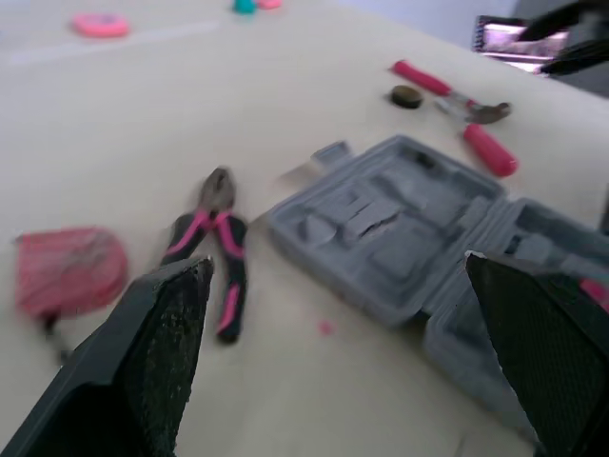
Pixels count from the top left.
**How far from the camera would you say point (512, 325) is?
A) 8.2 centimetres B) 2.1 centimetres C) 4.1 centimetres**
A

**How far from the camera would you say point (553, 409) is?
A) 6.8 centimetres B) 10.0 centimetres C) 4.7 centimetres D) 3.2 centimetres**
A

**How far from the camera would you say point (472, 334) is?
A) 66.5 centimetres B) 12.2 centimetres C) 37.8 centimetres D) 21.5 centimetres**
D

**How far from the camera would you say point (535, 396) is?
A) 32.0 centimetres B) 15.4 centimetres C) 3.6 centimetres D) 7.4 centimetres**
D

**How far from the camera would you say point (185, 212) is?
A) 26.8 centimetres B) 6.7 centimetres C) 13.4 centimetres D) 3.4 centimetres**
A

**How far from the camera would you say point (450, 135) is?
A) 19.4 centimetres B) 42.3 centimetres**
B

**Length of the straight line joining point (472, 334) and point (512, 325)?
A) 27.8 centimetres B) 14.8 centimetres C) 7.8 centimetres**
B

